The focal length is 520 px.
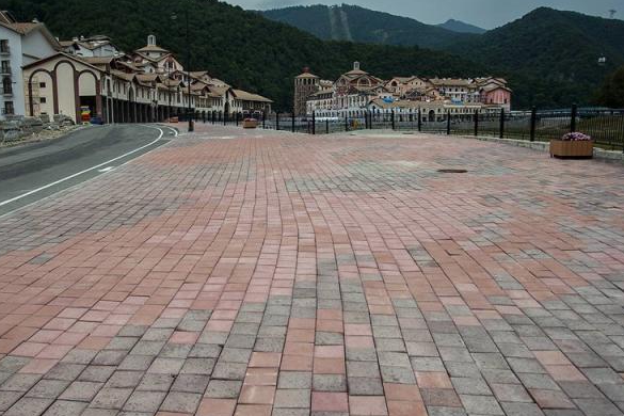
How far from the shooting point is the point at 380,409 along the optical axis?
2.82 metres

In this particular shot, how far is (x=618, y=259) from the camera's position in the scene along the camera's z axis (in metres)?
5.44

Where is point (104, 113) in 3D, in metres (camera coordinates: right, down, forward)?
(-27.62, -12.49, 67.68)

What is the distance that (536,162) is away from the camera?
13628 millimetres

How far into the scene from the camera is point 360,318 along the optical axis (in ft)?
13.1

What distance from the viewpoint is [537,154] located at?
51.7 feet

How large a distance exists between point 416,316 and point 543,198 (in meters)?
5.65

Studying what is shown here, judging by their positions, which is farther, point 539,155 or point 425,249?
point 539,155

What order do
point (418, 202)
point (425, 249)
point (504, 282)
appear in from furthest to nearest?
point (418, 202) → point (425, 249) → point (504, 282)

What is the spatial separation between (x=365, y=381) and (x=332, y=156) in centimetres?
1280

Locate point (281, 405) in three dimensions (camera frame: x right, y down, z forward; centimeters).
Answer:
(-17, 108, 283)

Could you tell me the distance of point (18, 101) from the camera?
69853 millimetres

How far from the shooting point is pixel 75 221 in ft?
24.0

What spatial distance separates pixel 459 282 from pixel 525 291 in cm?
55

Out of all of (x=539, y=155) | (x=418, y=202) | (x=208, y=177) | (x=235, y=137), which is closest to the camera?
(x=418, y=202)

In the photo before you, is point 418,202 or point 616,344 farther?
point 418,202

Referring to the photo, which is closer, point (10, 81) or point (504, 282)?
point (504, 282)

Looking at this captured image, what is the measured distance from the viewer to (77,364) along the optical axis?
326 centimetres

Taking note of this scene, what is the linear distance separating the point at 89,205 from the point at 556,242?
6.90 metres

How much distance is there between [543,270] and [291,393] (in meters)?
3.23

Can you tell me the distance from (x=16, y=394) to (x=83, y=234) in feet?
12.9

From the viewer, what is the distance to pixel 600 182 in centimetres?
1026

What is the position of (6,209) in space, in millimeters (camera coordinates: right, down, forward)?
(-5075, 28, 8367)
